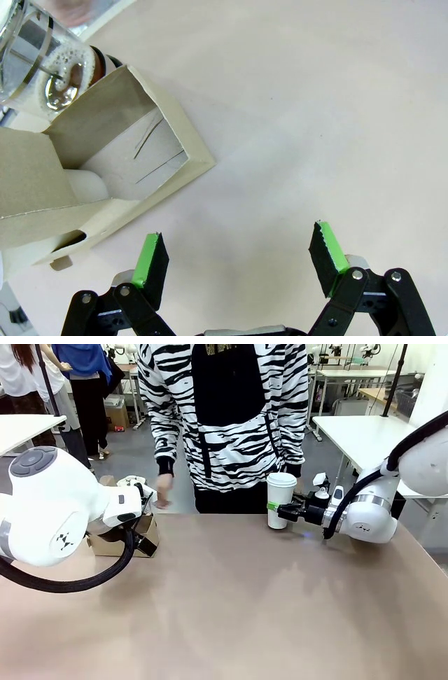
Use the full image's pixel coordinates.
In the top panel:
Q: distance between the bare table at (315,105) and the point at (417,46)? I need it in cm. Approximately 17.1cm.
Quick check: how far is the carrier at (105,147) from the pitcher at (42,59)? I need it in cm. Approximately 12.5cm.
Need the camera-distance difference: the bare table at (315,105) minus the pitcher at (42,59). I need it in cm. Approximately 8.0cm.
What distance separates the carrier at (105,147) from the camera? I need it in cm. Approximately 25.8cm.
